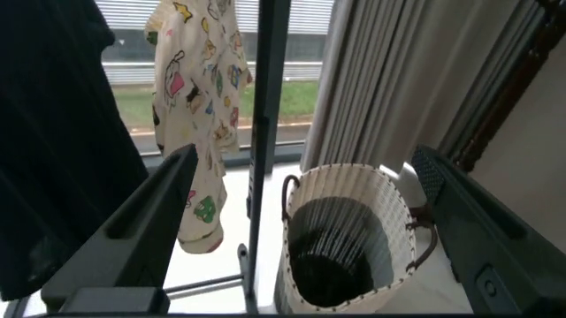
In this image, is pixel (x=294, y=129) over 300 cm away from the camera? Yes or no?
No
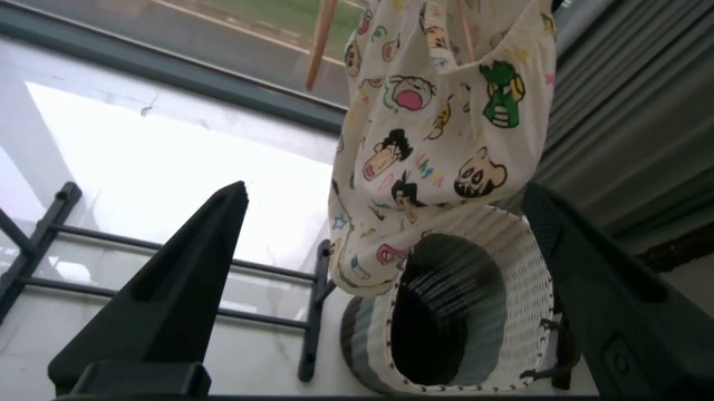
In this image, is pixel (x=31, y=188) over 40 cm away from the camera? Yes or no?
Yes
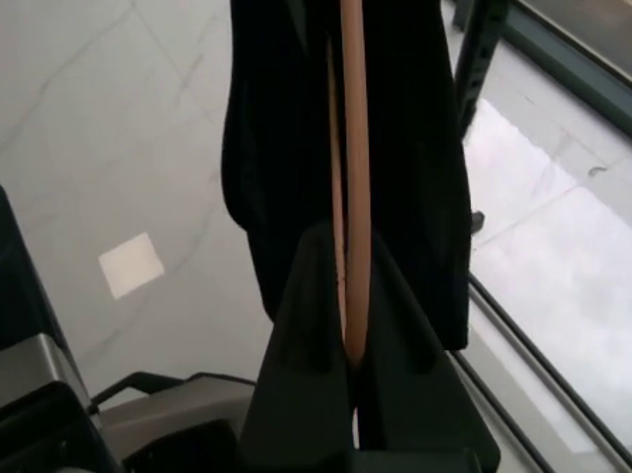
In this image, is pixel (x=153, y=222) over 200 cm away from the camera? Yes or no?
No
